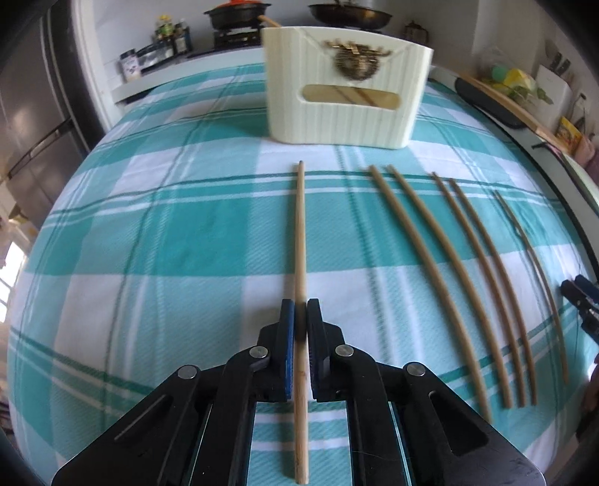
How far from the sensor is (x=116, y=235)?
161 mm

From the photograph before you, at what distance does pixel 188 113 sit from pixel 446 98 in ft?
1.871

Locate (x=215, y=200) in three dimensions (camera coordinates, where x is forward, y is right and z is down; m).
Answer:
(0.180, -0.067, -0.039)

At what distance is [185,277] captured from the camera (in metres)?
0.140

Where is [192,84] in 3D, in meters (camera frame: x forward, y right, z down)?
(0.422, -0.259, -0.403)

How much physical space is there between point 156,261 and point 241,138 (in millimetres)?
165

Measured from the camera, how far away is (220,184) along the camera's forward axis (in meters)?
0.190

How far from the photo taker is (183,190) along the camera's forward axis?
18.8cm

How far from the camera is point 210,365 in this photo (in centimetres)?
10.9

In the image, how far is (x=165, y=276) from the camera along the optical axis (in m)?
0.140

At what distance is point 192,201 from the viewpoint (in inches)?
7.05

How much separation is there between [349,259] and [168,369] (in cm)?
13.2

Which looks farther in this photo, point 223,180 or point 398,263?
point 223,180

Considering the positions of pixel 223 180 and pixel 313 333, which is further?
pixel 223 180

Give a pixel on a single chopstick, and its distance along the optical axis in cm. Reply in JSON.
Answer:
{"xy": [299, 239], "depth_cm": 15.0}

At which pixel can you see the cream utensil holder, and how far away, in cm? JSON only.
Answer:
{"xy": [344, 89], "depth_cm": 17.3}

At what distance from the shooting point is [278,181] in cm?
19.1

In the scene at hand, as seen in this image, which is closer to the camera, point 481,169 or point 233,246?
point 233,246

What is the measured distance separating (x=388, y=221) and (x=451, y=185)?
0.340 feet
